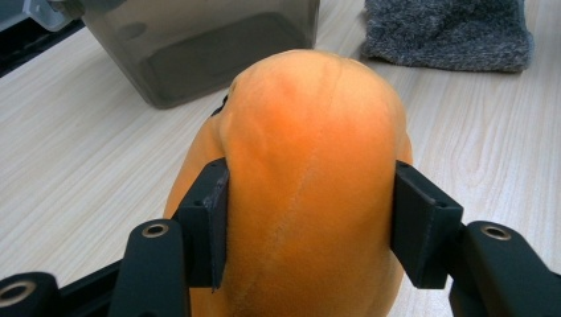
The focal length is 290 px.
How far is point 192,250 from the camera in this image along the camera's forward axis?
6.9cm

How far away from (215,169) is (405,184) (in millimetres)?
55

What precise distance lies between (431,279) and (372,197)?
2.4 cm

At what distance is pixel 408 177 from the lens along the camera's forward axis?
3.21 inches

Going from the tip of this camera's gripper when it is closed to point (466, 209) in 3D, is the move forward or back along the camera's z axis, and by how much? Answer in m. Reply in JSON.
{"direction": "forward", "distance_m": 0.083}

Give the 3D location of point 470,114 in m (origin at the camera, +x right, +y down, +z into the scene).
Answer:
(0.164, -0.038, 0.244)

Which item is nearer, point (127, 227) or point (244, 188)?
point (244, 188)

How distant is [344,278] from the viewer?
0.079 metres

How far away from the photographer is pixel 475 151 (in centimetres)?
22.2

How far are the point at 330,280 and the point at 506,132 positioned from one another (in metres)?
0.233

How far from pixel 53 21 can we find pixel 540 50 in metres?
0.430

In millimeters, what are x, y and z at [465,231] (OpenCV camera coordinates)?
(42, 17, 65)

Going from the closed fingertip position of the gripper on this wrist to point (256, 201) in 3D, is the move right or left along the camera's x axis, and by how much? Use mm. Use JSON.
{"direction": "left", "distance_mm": 17}

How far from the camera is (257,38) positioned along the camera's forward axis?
274 mm

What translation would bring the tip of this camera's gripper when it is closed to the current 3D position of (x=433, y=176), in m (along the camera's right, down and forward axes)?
(0.104, 0.007, 0.101)

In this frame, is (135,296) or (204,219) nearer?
(135,296)

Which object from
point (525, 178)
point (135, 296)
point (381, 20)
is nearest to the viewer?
point (135, 296)

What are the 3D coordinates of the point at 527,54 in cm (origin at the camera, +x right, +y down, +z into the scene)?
(21.4, -8.9, 24.6)

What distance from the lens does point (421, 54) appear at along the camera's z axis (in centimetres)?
28.2

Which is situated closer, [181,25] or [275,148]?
[275,148]

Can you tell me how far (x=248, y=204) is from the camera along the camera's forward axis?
8.2 centimetres

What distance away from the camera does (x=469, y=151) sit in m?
0.222

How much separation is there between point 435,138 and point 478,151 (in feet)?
0.103

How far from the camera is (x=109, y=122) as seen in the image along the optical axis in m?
0.291

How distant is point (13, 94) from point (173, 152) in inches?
9.91

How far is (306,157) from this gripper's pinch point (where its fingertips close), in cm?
3.5

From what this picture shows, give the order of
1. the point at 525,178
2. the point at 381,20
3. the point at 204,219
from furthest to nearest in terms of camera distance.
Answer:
the point at 381,20 > the point at 525,178 > the point at 204,219
